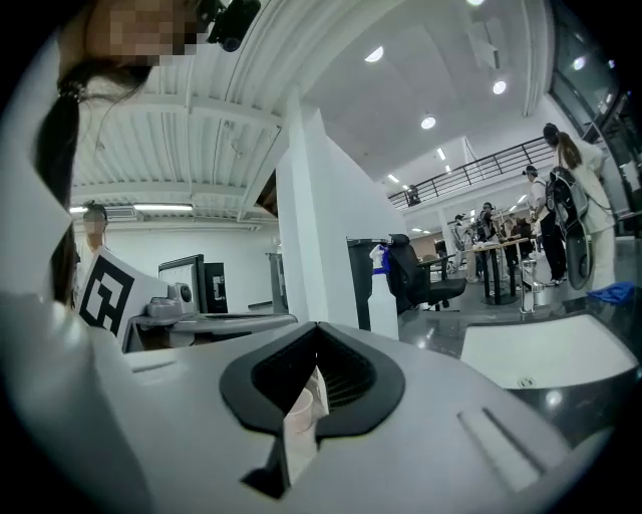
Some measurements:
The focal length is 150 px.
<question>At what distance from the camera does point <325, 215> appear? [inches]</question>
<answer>Looks like 33.9 inches.</answer>
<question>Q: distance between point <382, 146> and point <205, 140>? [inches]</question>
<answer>Just about 240.1 inches.</answer>
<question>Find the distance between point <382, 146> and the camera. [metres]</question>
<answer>That's 5.047 metres.</answer>
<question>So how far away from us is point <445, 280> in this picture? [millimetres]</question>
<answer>Depth: 1361 millimetres.</answer>
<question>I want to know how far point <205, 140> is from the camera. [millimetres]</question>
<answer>About 1318 millimetres.</answer>
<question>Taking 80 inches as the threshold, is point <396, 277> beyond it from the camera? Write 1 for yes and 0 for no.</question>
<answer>0</answer>
